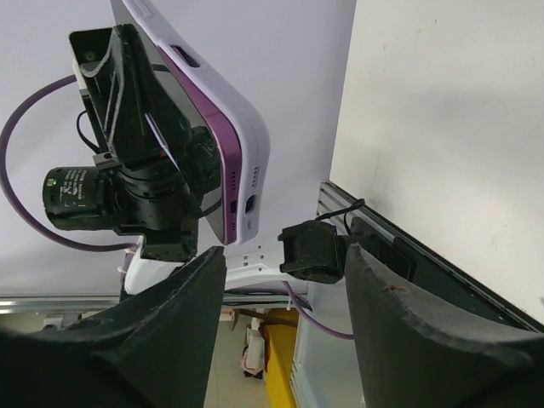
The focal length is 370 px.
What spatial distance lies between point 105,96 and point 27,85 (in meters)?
0.54

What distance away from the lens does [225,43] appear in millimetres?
720

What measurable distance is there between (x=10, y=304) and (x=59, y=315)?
92 millimetres

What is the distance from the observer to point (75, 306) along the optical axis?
2.635ft

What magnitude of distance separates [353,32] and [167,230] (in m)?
0.56

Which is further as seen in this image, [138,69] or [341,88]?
[341,88]

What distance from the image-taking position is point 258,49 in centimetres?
73.2

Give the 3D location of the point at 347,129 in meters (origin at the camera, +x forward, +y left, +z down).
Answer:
(0.710, -0.149, -0.144)

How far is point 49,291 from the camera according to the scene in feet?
2.65

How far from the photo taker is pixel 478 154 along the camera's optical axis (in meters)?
0.36

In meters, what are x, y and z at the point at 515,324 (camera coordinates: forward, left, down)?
(0.307, -0.213, 0.106)

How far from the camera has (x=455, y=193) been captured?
39.4 cm

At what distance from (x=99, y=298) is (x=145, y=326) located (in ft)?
2.80

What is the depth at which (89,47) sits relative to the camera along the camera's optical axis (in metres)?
0.31

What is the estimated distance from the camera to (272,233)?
867 mm

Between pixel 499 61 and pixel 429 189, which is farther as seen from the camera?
pixel 429 189

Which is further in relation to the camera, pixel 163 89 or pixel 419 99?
pixel 419 99

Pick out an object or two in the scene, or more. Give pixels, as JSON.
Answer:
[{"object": "cased phone", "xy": [221, 152]}]
